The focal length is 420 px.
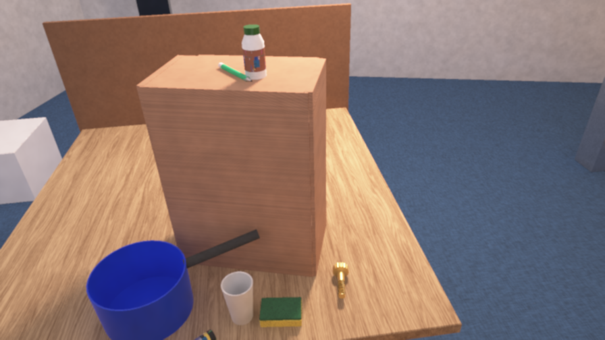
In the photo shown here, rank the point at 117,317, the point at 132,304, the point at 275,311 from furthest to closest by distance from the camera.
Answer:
the point at 132,304, the point at 275,311, the point at 117,317

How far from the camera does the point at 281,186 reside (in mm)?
888

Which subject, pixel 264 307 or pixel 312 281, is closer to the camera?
pixel 264 307

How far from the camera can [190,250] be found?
41.01 inches

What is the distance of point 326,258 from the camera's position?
1071 millimetres

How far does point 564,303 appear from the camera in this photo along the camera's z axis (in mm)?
1789

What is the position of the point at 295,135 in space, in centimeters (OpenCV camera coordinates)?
(-1.4, -6.6, 81.8)

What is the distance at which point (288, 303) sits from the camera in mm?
919

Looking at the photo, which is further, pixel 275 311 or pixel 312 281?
pixel 312 281

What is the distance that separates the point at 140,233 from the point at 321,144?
1.934 ft

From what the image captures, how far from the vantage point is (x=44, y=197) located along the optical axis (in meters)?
1.337

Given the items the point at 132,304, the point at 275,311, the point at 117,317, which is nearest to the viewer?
the point at 117,317

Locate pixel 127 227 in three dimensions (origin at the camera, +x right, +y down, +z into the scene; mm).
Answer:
(-494, 163, 1197)

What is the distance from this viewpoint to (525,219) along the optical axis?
2.255 meters

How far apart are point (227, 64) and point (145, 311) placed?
53.2 cm

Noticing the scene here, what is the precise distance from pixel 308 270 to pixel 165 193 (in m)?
0.379

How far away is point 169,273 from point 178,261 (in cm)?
7.0

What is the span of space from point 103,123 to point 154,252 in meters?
0.964

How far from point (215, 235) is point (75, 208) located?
558 mm

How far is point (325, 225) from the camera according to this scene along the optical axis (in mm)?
1166

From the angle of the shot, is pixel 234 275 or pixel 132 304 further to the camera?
pixel 132 304

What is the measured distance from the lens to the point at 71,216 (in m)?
1.250

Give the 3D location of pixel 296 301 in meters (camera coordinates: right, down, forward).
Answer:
(-0.013, 0.287, 0.921)
